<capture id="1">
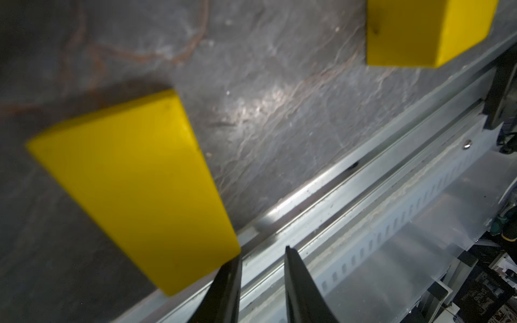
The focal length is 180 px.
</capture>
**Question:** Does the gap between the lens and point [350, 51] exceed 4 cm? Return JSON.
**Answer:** {"value": true}

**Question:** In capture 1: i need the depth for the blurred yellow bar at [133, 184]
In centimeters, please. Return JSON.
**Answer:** {"value_cm": 4.5}

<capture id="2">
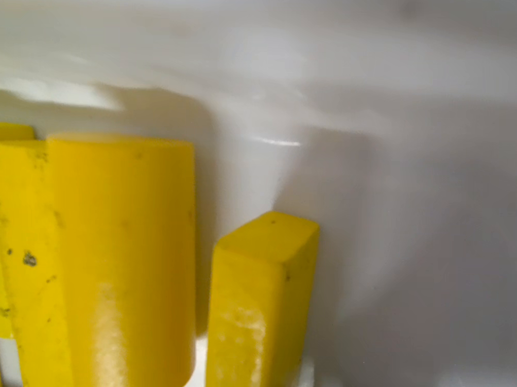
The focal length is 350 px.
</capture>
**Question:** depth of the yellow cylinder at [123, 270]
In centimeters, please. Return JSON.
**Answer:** {"value_cm": 8.0}

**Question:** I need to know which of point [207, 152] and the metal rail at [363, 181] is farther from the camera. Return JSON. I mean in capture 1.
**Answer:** {"value": "metal rail at [363, 181]"}

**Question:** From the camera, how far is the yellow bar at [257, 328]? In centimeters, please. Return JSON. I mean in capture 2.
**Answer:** {"value_cm": 6.8}

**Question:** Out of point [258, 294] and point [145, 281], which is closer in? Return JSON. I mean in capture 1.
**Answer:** {"value": "point [145, 281]"}

